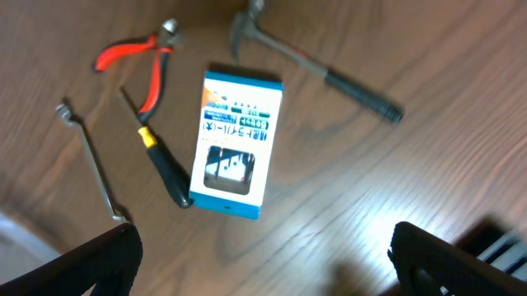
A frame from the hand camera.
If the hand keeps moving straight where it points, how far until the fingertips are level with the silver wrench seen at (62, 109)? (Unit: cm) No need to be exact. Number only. 22
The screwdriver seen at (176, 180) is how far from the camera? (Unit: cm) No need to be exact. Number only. 29
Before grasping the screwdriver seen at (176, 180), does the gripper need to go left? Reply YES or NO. YES
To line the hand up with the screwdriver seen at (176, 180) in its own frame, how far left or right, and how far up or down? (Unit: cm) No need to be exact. 9 to the left; 8 down
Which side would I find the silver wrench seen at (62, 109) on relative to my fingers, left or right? left
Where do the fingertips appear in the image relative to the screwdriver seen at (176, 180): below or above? below
